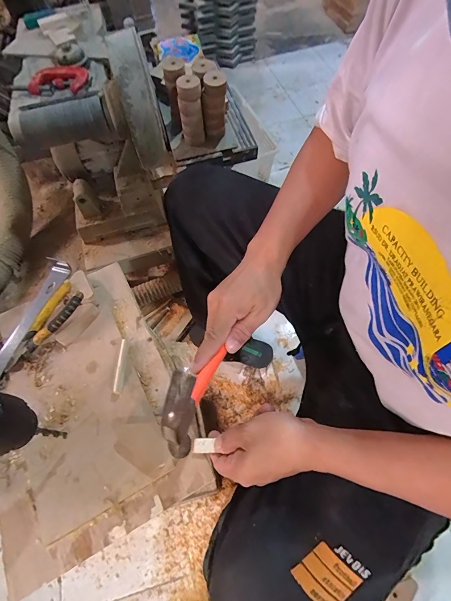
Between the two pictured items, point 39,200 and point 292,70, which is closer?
point 39,200

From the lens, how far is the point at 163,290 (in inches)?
39.14

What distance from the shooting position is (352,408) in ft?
1.274

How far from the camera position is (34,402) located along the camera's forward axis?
0.419 meters

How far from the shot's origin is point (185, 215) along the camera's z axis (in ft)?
1.551

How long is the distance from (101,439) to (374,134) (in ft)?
1.444

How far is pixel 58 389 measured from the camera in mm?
430

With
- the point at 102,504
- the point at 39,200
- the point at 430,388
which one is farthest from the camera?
the point at 39,200

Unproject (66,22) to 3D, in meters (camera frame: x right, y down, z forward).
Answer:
(-0.373, -0.651, 0.722)

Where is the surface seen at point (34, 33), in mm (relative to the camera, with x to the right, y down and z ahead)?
(-463, -648, 746)

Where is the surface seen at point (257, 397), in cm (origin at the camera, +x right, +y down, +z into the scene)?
(9.2, 27.4, 87.2)

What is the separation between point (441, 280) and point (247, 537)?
319 millimetres

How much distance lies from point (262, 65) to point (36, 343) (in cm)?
179.0

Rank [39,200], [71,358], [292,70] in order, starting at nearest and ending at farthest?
1. [71,358]
2. [39,200]
3. [292,70]

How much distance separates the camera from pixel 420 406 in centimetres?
28.6

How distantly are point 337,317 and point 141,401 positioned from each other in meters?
0.292

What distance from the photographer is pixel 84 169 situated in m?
0.809

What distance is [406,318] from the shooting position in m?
0.267

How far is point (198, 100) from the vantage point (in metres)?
0.513

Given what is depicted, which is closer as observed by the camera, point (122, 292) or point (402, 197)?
point (402, 197)

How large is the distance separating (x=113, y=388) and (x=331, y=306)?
32.4 centimetres

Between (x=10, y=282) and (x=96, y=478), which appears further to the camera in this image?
(x=10, y=282)

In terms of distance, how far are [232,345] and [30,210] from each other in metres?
1.315
